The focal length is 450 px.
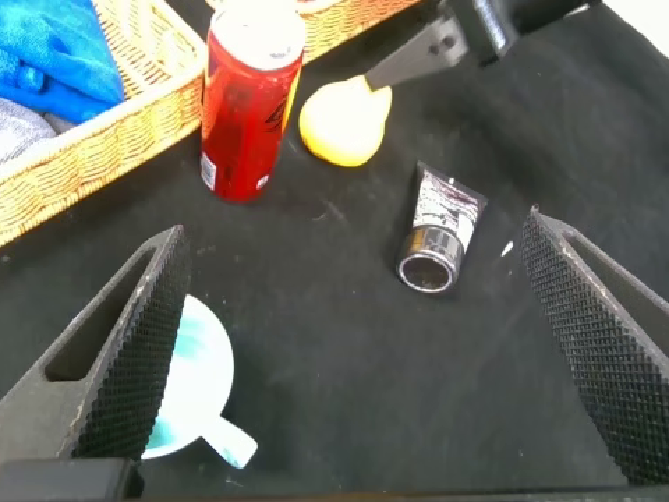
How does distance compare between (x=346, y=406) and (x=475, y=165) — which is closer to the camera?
(x=346, y=406)

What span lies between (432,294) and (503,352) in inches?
2.91

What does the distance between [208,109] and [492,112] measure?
0.339 metres

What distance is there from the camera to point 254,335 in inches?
12.50

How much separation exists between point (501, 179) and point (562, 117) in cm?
14.6

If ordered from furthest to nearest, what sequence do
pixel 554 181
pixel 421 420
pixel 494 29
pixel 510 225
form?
pixel 554 181 > pixel 510 225 > pixel 421 420 > pixel 494 29

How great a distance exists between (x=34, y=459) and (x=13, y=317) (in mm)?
270

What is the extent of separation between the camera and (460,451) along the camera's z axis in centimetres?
32.6

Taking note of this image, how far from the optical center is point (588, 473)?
34.9 centimetres

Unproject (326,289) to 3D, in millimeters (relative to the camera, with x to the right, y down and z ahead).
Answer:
(-6, 30, 350)

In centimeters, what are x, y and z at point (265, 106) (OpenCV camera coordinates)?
(-4.2, -8.8, 27.1)

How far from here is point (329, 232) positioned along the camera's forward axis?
1.227 feet

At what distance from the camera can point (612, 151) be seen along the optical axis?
1.741 ft

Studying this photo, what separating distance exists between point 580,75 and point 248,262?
0.501 metres

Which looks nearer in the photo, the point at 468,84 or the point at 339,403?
the point at 339,403

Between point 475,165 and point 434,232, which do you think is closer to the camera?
point 434,232

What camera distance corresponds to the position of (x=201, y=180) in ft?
1.177

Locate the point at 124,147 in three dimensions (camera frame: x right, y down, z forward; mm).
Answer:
(-150, -74, 316)

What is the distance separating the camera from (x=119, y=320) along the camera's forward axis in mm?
84

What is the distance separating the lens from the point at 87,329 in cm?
8.1

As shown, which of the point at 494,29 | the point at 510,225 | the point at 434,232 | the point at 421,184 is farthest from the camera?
the point at 510,225

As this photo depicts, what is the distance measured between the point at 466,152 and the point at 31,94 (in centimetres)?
37.6

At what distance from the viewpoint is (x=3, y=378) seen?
0.853 ft
